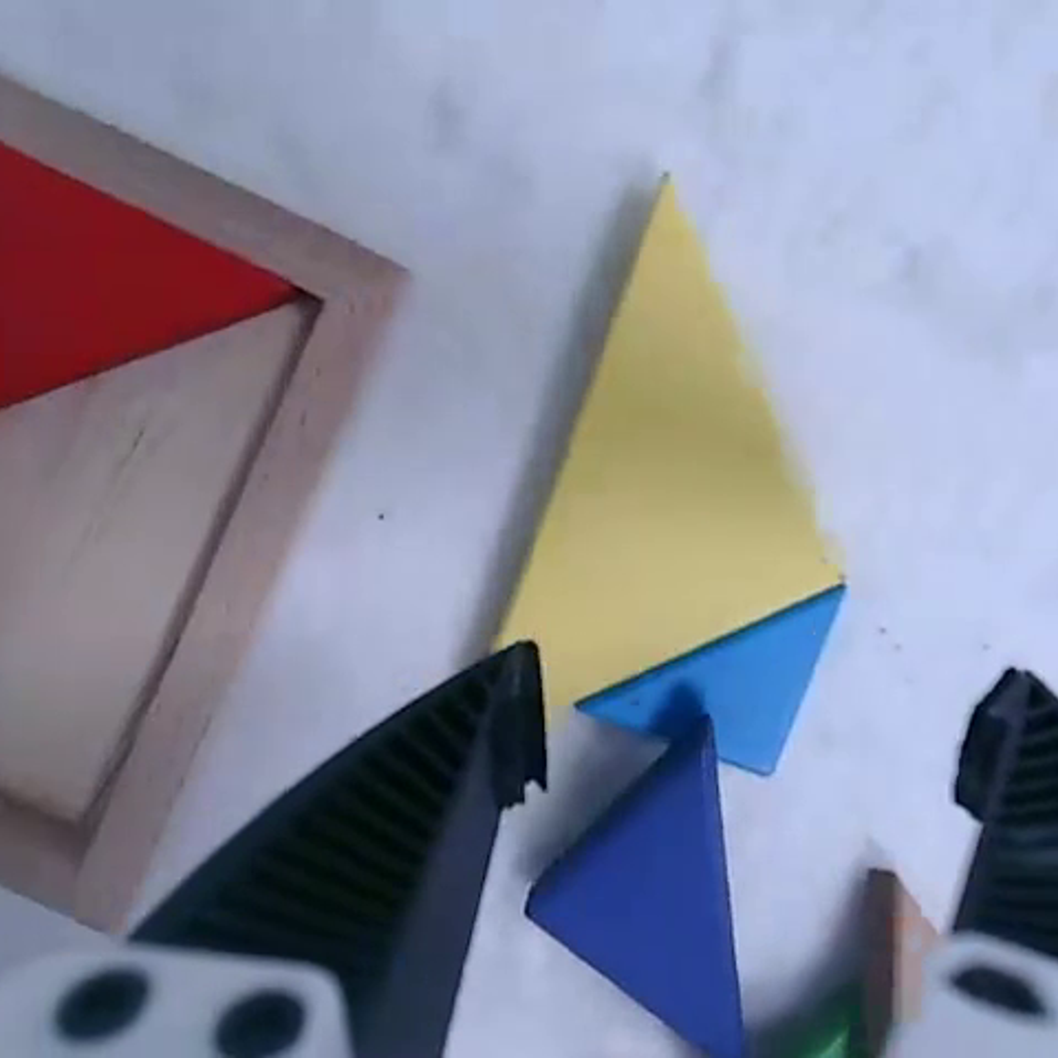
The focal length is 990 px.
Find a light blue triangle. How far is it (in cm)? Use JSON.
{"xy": [739, 671], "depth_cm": 16.2}
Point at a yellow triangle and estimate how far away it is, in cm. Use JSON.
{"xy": [679, 497], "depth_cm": 15.9}
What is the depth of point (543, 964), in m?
0.179
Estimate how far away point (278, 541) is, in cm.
16.6
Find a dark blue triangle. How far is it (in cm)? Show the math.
Position in the image: (655, 907)
Endpoints: (527, 904), (728, 885)
Span in pixels = √((728 - 527)² + (904 - 885)²) = 202 px
Physical span ≈ 3.4 cm
Depth = focal length · physical span / span in pixels = 990 · 3.4 / 202 = 16.7 cm
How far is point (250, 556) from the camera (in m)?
0.166
